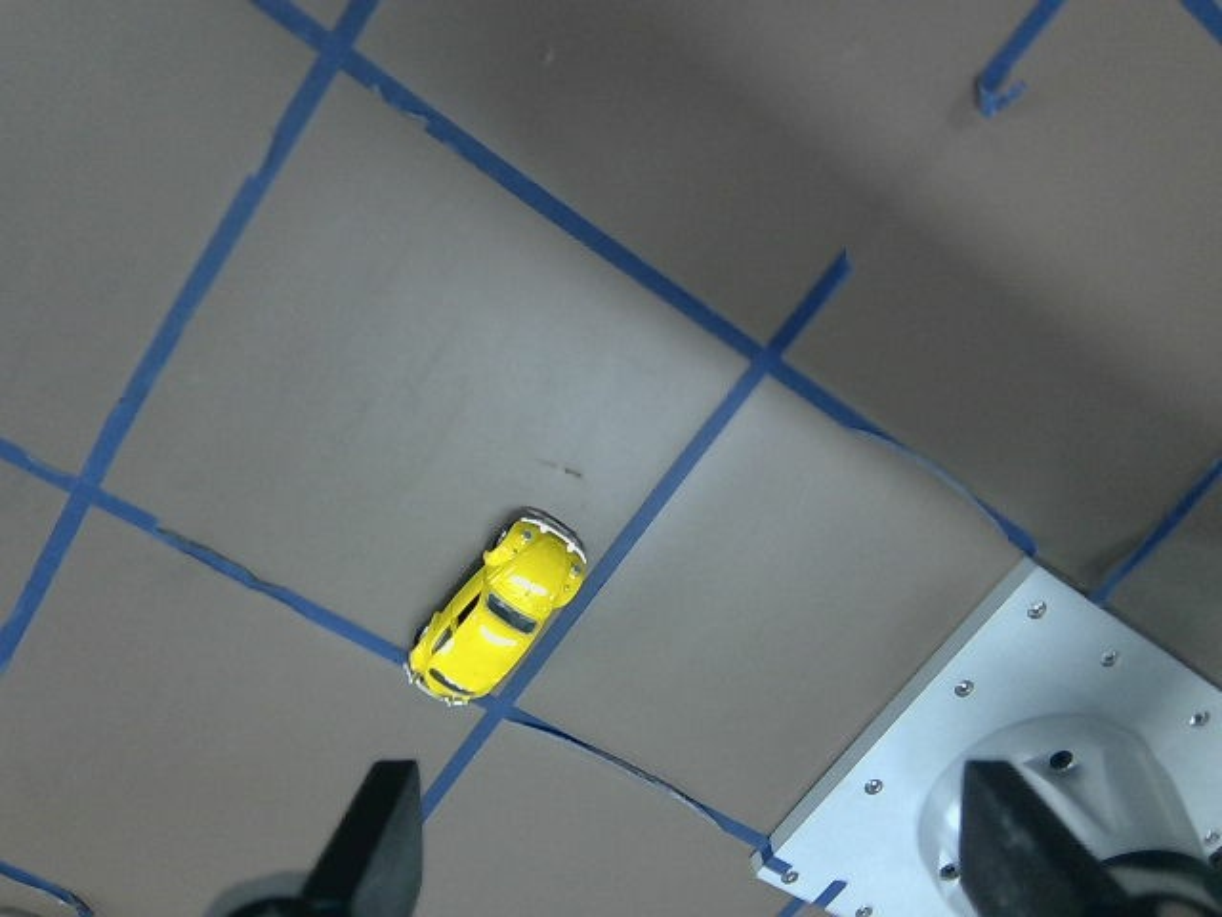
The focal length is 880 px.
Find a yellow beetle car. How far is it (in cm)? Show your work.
Pixel: (531, 574)
Opposite edges: (430, 694), (568, 527)
Span in pixels = √((568 - 430)² + (694 - 527)²) = 217 px
Actual span ≈ 11.3 cm
Depth = focal length · actual span / span in pixels = 880 · 11.3 / 217 = 45.8 cm
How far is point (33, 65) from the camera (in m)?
0.358
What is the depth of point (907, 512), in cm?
47.4
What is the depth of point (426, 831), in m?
0.520
